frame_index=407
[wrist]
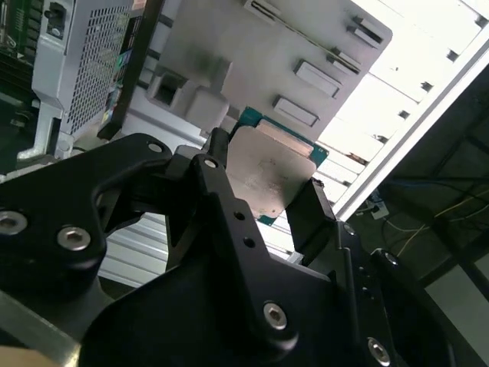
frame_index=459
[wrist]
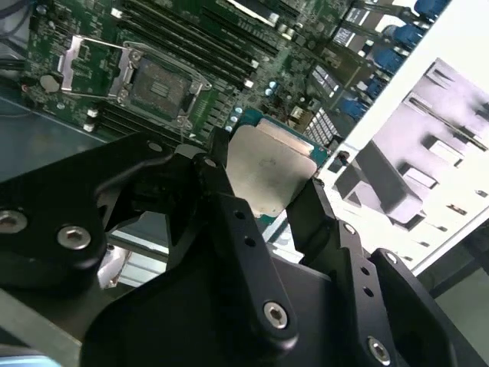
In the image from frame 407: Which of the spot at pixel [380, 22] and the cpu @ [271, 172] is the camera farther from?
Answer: the spot at pixel [380, 22]
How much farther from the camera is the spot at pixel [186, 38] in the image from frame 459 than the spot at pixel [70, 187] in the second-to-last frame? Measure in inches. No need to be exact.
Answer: 10 inches
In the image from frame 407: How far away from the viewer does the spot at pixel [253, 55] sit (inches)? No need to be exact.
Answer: 14 inches
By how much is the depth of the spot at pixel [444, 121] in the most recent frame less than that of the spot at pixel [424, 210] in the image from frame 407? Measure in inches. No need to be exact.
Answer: 43 inches
